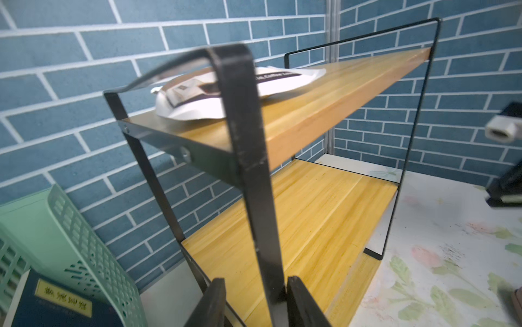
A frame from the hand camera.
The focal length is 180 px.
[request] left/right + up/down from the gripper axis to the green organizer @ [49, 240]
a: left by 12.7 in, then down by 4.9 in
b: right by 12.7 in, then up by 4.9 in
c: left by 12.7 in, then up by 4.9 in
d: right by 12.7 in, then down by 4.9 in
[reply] a
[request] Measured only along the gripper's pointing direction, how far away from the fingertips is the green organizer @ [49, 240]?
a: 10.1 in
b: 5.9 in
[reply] b
